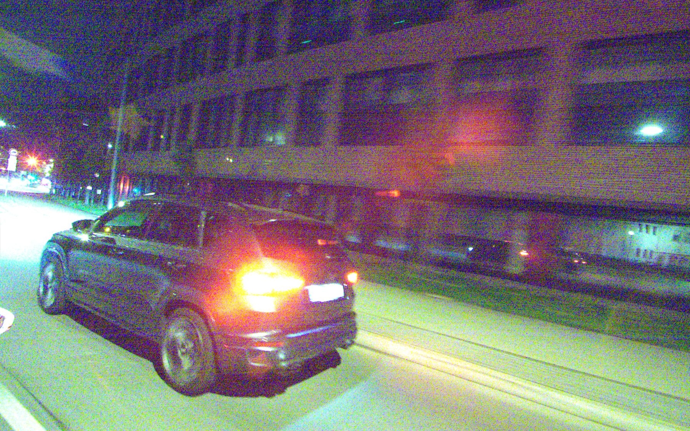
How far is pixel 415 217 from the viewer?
14.4 meters

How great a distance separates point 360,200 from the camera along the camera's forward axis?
17922 millimetres

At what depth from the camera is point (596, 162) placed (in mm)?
9687

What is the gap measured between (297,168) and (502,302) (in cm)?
1051

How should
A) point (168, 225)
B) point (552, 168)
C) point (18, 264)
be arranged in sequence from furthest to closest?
1. point (552, 168)
2. point (18, 264)
3. point (168, 225)

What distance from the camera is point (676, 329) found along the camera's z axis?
7.12 metres

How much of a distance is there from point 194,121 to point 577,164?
20.1 m

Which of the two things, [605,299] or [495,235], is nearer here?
[605,299]

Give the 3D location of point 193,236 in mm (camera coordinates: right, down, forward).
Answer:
(-1561, 117, 3625)

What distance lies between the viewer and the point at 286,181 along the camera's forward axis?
18024 mm

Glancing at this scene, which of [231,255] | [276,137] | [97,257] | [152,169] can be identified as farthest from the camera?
[152,169]

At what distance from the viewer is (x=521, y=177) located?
1059cm

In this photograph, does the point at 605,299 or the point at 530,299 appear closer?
the point at 530,299

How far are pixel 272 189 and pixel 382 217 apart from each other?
6722mm

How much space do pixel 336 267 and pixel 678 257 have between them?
44.9 ft

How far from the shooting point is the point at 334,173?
14.6 metres

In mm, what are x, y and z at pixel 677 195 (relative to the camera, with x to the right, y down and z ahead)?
(8237, -699, 8815)

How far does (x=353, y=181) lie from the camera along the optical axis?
13984 millimetres

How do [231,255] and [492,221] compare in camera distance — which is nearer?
[231,255]

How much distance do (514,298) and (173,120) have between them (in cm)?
2391

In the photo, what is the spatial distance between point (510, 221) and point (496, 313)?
778cm

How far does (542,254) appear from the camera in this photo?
1187 cm

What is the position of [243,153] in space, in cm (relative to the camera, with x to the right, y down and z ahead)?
(-526, -353, 1817)
